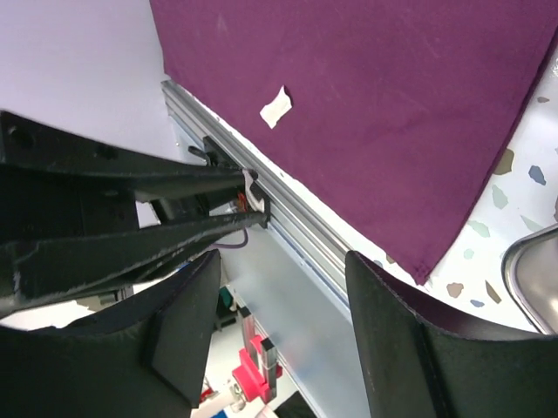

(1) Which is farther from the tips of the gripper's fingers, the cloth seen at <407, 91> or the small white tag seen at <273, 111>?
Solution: the small white tag
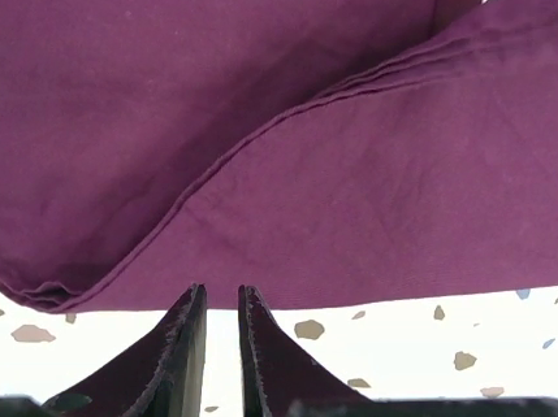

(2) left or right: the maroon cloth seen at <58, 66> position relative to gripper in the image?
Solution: left
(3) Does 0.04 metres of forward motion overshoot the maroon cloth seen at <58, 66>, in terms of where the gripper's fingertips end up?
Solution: no
